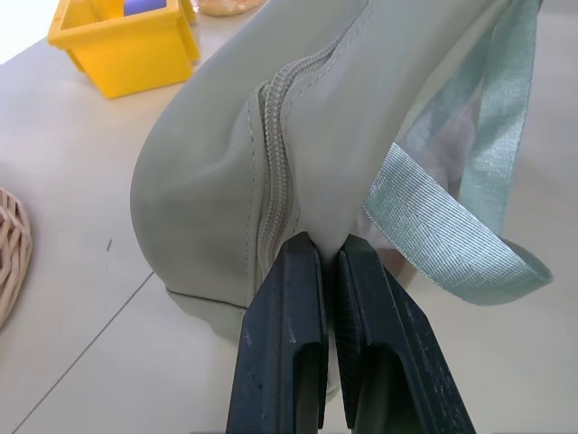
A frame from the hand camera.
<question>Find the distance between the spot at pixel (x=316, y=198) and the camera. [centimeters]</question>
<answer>about 8.4 cm</answer>
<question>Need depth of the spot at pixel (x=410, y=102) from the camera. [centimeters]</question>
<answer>about 8.5 cm</answer>
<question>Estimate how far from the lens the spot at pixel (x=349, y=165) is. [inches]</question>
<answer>about 3.1 in</answer>
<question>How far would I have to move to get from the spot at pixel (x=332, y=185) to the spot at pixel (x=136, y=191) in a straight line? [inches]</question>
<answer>about 2.6 in</answer>
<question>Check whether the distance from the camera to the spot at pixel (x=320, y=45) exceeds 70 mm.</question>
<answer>yes</answer>
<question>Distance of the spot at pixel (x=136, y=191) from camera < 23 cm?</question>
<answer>yes</answer>
